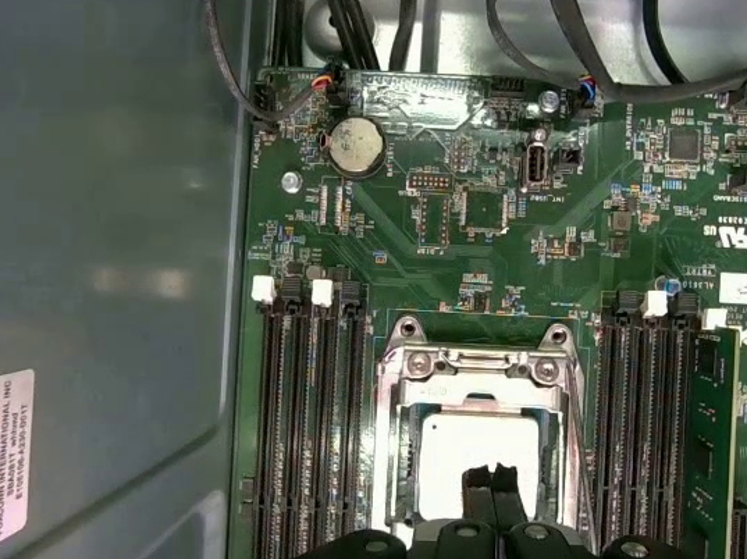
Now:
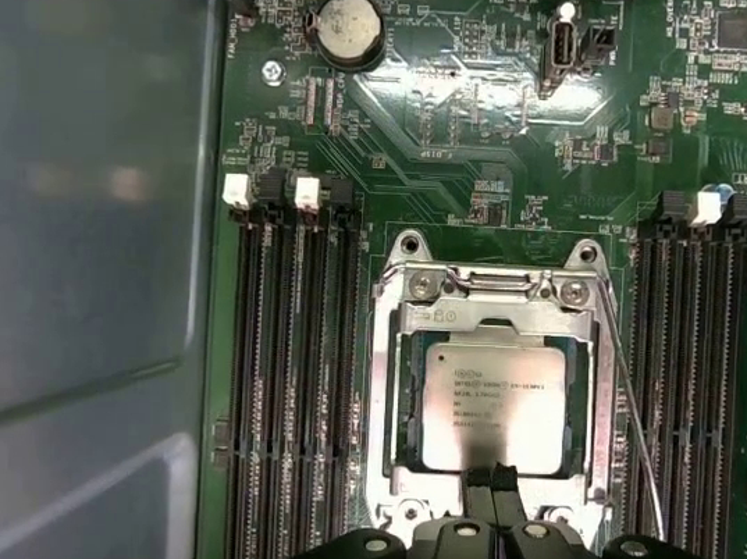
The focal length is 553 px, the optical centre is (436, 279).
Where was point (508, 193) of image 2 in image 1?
[491, 284]
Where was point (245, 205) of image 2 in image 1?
[270, 300]
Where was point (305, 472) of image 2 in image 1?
[319, 522]
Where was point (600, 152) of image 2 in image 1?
[569, 248]
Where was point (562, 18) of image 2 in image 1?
[536, 142]
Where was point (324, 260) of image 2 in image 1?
[335, 342]
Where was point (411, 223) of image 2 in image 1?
[408, 309]
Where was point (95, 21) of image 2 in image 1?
[158, 181]
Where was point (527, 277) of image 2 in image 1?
[507, 358]
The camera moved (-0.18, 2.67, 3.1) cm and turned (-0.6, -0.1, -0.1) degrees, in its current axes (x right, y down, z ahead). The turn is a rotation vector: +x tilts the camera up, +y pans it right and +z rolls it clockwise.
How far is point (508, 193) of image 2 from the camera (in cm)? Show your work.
Same point in image 1: (491, 284)
Lens distortion: small
Corrected for the turn = (491, 284) rotated by (0.6, 0.1, 0.1) degrees = (492, 278)
Parallax in y = 278 - 193 = 85 px
Pixels from centre = 278 - 279 = -1 px
Depth = (focal length × move down - pixels from centre × move ahead) / parallax = (553 × 2.67 - (-1) × 3.1) / 85 = (1476.51 - (-3.1)) / 85 = 1479.61 / 85 = 17.4 cm
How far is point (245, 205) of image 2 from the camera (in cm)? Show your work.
Same point in image 1: (270, 300)
Lens distortion: small
Corrected for the turn = (270, 300) rotated by (0.6, 0.1, 0.1) degrees = (271, 294)
Parallax in y = 294 - 205 = 89 px
Pixels from centre = 294 - 279 = 15 px
Depth = (focal length × move down - pixels from centre × move ahead) / parallax = (553 × 2.67 - 15 × 3.1) / 89 = (1476.51 - 46.5) / 89 = 1430.01 / 89 = 16.1 cm
